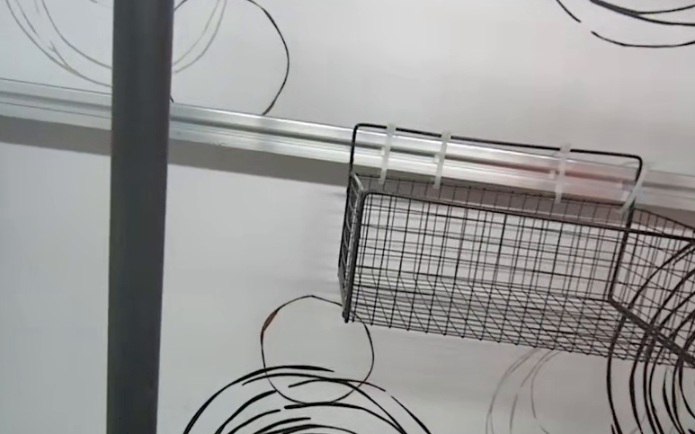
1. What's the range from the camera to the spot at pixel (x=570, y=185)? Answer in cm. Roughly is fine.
56 centimetres
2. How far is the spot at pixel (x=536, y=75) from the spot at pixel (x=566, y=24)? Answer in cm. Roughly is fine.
5 centimetres
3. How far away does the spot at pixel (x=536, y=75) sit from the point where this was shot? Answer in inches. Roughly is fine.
23 inches
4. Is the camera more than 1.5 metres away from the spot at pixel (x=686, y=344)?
No
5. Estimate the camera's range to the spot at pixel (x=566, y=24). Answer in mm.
572 millimetres
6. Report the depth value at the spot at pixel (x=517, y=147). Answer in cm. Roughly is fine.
55 centimetres
